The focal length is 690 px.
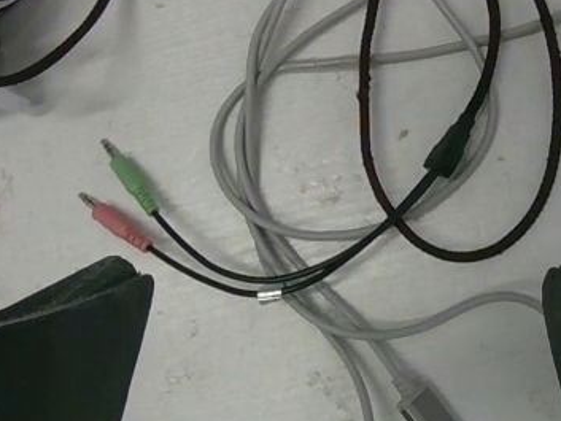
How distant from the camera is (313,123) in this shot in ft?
1.01

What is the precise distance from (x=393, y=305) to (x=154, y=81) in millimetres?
151

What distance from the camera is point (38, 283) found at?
33.7 centimetres

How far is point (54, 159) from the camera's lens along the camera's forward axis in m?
0.34

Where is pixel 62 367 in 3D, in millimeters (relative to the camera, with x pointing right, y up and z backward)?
(-33, -24, -110)

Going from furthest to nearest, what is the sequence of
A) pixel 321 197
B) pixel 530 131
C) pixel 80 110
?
1. pixel 80 110
2. pixel 321 197
3. pixel 530 131

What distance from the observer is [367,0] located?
0.30m

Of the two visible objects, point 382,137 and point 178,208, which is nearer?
point 382,137

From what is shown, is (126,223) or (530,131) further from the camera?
(126,223)

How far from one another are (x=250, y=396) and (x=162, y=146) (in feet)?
0.39

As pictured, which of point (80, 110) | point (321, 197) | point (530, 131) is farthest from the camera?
point (80, 110)

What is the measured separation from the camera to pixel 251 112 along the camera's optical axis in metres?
0.31

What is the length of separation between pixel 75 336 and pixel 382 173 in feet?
0.66

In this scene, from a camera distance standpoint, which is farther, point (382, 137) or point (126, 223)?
point (126, 223)

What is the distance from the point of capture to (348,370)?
0.964ft

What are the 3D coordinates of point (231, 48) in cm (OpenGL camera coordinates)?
(-2.2, 7.5, -32.0)

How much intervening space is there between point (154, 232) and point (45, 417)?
22.0 cm

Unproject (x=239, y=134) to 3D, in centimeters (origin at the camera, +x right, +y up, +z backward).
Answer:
(-1.8, 3.4, -31.1)

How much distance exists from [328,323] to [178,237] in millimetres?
77

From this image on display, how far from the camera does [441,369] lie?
28.5cm

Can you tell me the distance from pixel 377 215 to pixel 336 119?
4.6 cm

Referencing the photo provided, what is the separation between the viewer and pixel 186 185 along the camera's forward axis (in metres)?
0.32

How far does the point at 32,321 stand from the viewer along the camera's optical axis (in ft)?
0.34
